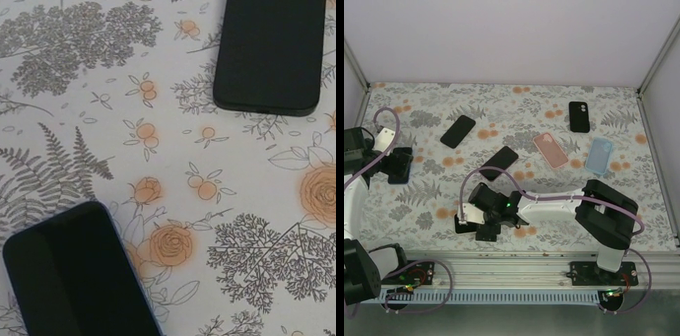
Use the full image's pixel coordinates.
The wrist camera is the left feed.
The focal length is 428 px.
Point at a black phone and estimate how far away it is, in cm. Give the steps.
Location: (271, 38)
Edges: (220, 39), (322, 46)
Span in pixels = √((322 - 220)² + (46 - 39)²) = 102 px
Physical span ≈ 7.1 cm
Depth = focal length · physical span / span in pixels = 428 · 7.1 / 102 = 29.8 cm
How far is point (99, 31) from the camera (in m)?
0.33
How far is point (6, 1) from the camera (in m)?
0.35
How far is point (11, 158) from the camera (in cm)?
29.7
